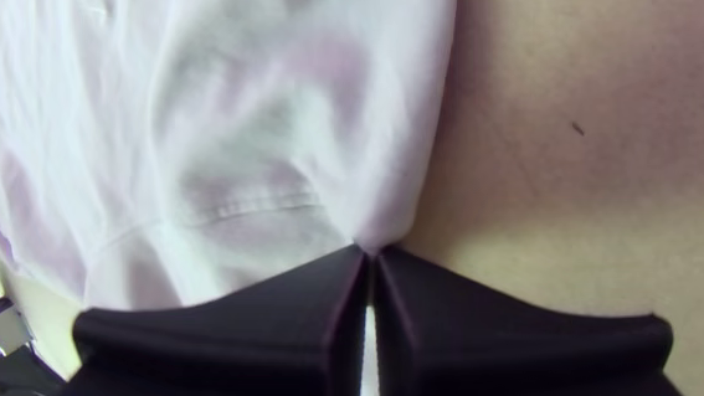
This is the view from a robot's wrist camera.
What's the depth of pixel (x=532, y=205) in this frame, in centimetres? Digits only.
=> 10.0
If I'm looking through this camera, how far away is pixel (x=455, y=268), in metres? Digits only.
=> 0.117
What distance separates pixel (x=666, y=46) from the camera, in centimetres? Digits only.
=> 7.1
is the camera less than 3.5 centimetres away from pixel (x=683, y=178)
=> No
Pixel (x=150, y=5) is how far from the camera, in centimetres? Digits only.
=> 12.6
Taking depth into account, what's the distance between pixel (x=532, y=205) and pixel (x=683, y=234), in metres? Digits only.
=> 0.043
